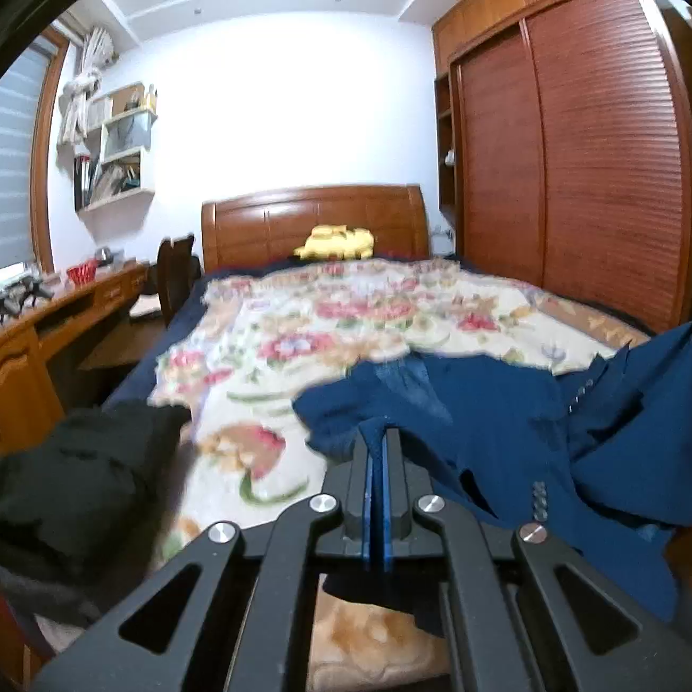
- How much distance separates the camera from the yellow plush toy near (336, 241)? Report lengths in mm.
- 1795 mm.
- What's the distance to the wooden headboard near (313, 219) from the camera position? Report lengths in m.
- 1.907 m.
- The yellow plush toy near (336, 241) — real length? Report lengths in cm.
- 40.5 cm.
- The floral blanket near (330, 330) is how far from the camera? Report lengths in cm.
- 96.8 cm.
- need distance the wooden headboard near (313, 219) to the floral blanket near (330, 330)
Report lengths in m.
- 1.249 m.
